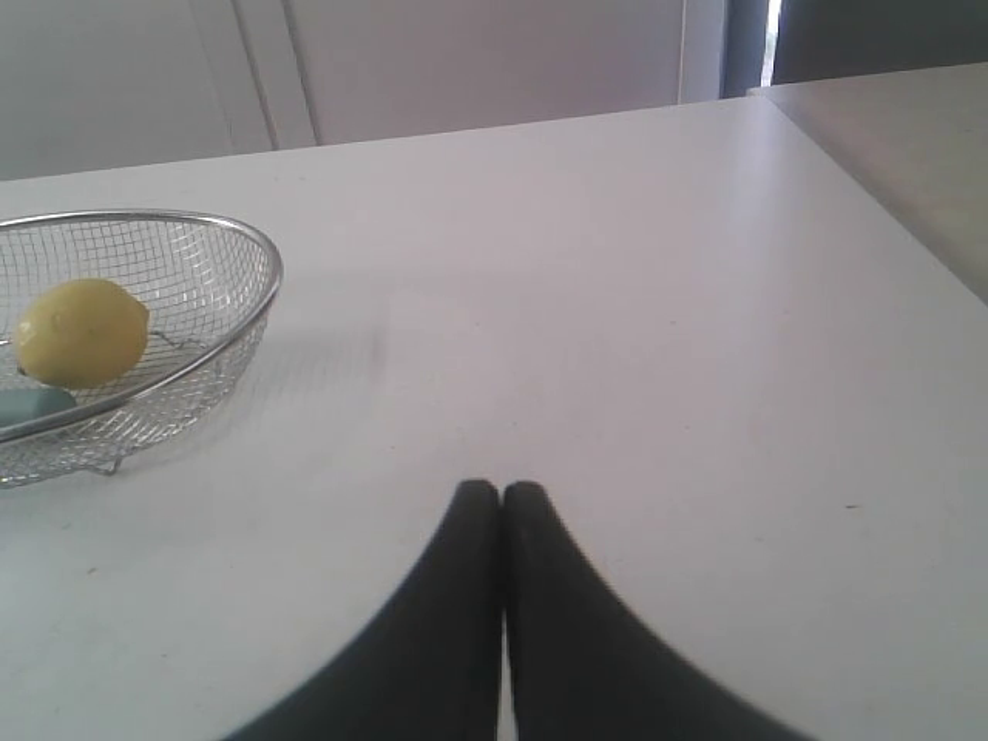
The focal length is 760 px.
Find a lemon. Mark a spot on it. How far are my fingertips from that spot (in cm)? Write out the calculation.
Where the fingertips would meet: pixel (488, 538), depth ≈ 12.0 cm
Lemon: pixel (81, 335), depth ≈ 40.5 cm
Ahead = object depth − fingertip depth = 40.5 − 12.0 = 28.5 cm
Right of the fingertips ≈ -21.6 cm
Down from the fingertips ≈ -3.2 cm
Total distance = √(ahead² + right² + down²) = √(28.5² + (-21.6)² + (-3.2)²) = 35.9 cm
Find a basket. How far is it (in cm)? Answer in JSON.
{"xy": [204, 270], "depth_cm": 46.9}
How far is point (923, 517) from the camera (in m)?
0.304
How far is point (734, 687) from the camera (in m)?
0.254
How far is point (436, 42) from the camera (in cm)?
98.8
